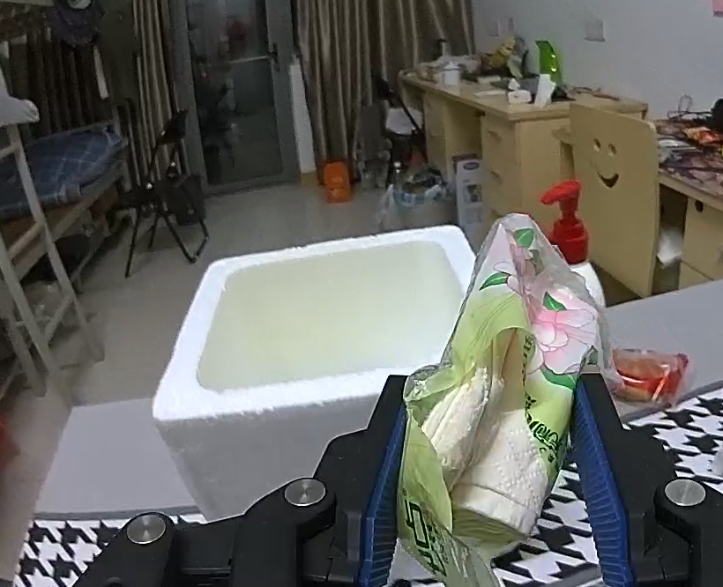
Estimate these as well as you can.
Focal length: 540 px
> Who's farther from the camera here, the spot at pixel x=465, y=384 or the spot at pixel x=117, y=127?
spot at pixel x=117, y=127
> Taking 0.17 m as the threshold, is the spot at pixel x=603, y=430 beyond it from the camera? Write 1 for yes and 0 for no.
0
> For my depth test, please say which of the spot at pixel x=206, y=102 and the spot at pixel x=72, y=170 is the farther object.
spot at pixel x=206, y=102
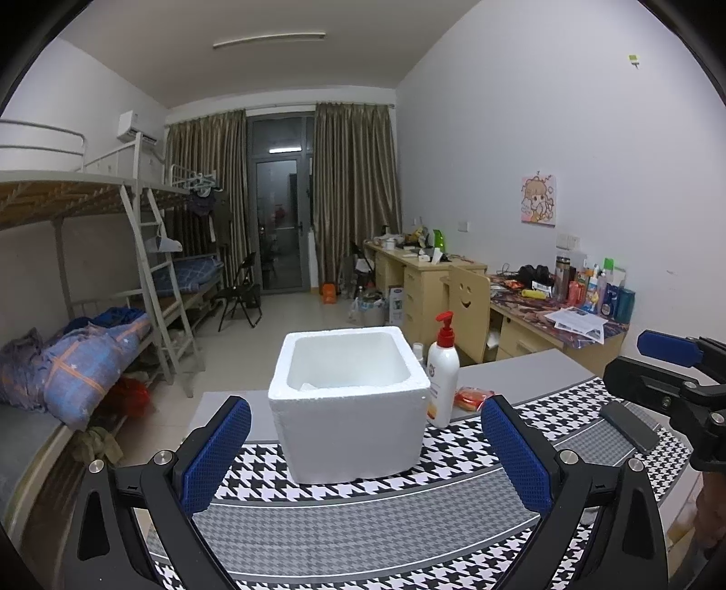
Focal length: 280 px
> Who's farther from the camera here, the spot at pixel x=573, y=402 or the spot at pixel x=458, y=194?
spot at pixel x=458, y=194
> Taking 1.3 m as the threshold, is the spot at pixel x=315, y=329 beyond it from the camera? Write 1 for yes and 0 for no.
1
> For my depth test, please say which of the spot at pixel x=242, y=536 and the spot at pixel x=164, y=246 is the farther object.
spot at pixel x=164, y=246
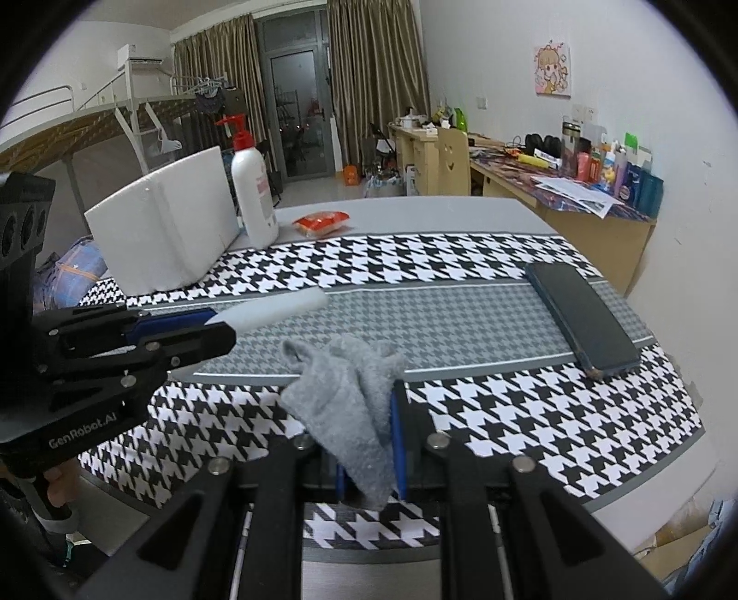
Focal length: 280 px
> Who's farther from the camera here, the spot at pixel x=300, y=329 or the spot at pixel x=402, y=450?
spot at pixel x=300, y=329
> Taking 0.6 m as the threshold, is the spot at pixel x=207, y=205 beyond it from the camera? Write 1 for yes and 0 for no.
0
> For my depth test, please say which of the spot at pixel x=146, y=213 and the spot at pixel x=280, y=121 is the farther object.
spot at pixel x=280, y=121
